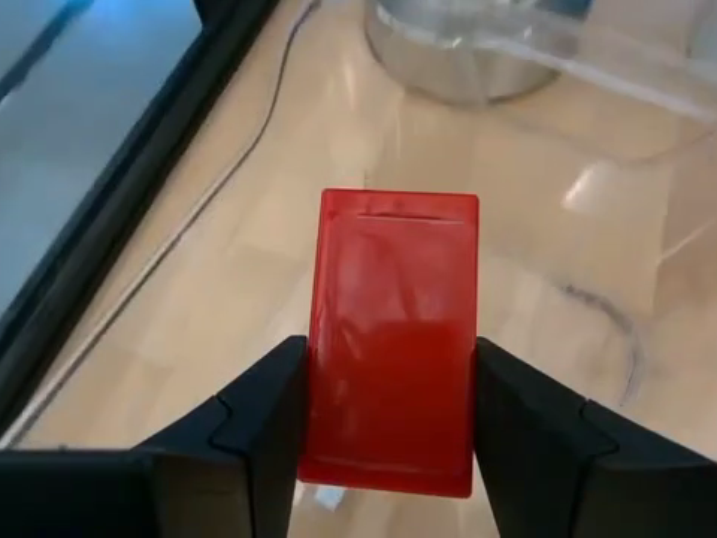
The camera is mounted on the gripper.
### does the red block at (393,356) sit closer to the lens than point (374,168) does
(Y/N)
Y

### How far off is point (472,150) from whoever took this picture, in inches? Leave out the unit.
10

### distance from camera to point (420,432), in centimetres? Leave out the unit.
9

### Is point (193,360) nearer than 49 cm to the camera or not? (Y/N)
Y

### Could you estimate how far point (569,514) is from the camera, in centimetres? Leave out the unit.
6

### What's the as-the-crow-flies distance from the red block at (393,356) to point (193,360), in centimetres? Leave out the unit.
14

